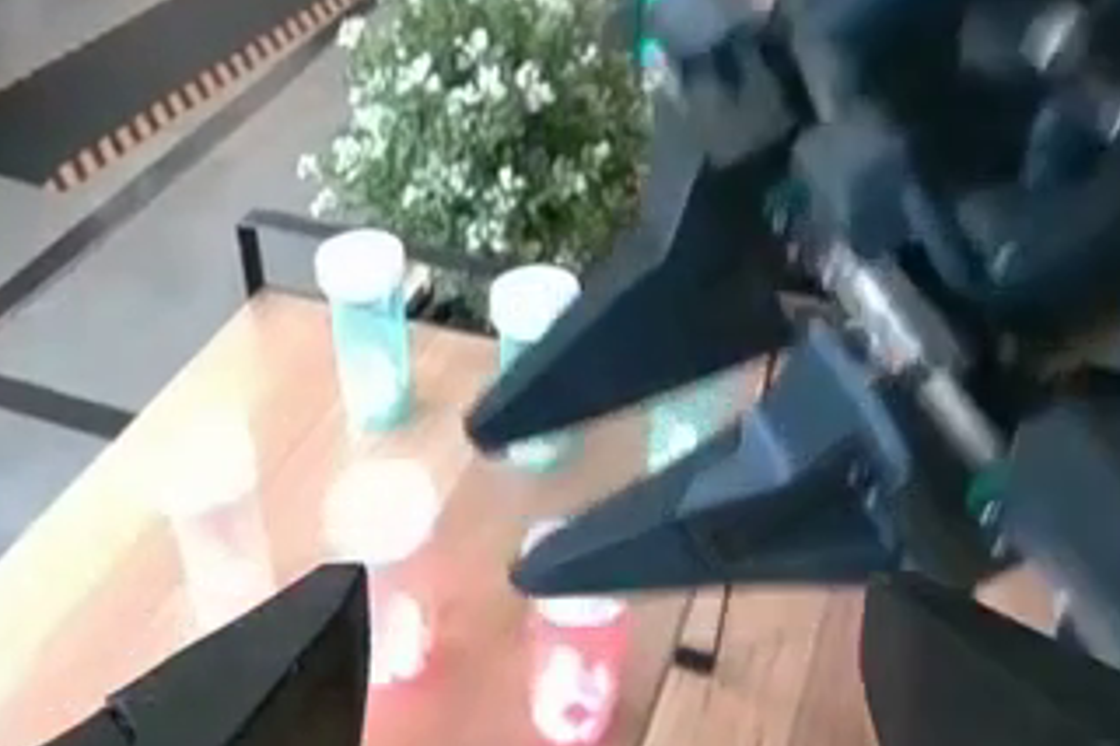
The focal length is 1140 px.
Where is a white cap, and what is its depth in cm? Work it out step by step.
Pixel: (362, 257)
Opposite edges: (316, 266), (404, 266)
Apparent span = 404 - 316 = 88 px
True span ≈ 2.7 cm
Depth = focal length * true span / apparent span = 1140 * 2.7 / 88 = 35.0 cm
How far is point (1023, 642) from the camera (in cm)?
8.7
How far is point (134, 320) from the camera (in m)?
2.070
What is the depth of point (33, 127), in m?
2.633
